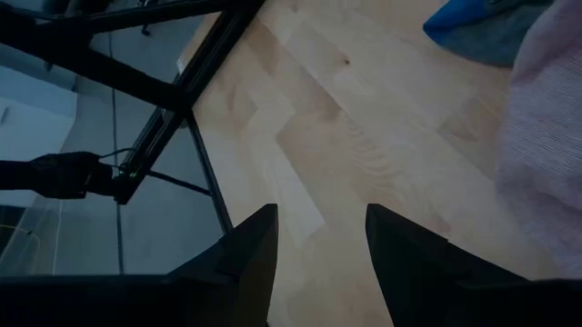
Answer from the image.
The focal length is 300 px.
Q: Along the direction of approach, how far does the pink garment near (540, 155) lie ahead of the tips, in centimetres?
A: I'd say 8.7 centimetres.
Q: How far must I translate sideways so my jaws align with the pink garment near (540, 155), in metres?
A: About 0.153 metres right.
